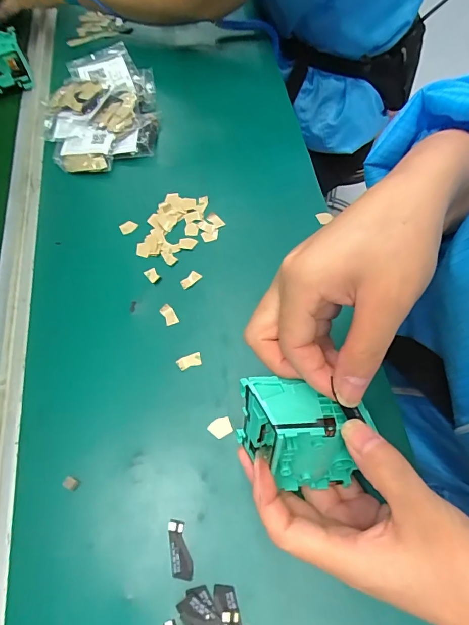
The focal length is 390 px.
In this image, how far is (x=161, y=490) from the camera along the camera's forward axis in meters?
0.292

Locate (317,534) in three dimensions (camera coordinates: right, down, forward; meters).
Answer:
(0.045, 0.121, 0.213)

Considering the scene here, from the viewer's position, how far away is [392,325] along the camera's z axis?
0.644 feet

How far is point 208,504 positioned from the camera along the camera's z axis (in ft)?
0.938

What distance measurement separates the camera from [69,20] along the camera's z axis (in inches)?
21.93

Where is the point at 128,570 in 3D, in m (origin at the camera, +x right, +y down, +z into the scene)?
(-0.074, 0.180, 0.273)

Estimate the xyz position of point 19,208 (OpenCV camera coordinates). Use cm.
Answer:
(-23.5, -11.3, 42.9)

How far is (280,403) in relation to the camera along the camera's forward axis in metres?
0.222

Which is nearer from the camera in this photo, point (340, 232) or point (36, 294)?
point (340, 232)

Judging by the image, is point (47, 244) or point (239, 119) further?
point (239, 119)

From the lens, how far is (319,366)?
0.218 m

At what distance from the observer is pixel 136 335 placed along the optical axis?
1.146 feet

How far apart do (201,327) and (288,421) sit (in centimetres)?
15.9

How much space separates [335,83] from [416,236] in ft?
1.761

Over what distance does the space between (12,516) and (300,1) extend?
2.072ft

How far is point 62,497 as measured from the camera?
0.296m

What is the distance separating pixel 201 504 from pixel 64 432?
0.408 ft

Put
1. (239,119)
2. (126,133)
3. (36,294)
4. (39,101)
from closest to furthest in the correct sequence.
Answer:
(36,294) → (126,133) → (39,101) → (239,119)

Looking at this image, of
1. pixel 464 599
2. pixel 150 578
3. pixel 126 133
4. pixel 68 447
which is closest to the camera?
pixel 464 599

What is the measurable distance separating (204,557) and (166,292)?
216mm

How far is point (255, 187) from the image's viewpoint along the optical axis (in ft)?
2.354

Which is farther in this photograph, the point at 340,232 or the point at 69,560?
the point at 69,560

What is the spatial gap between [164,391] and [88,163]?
0.910ft
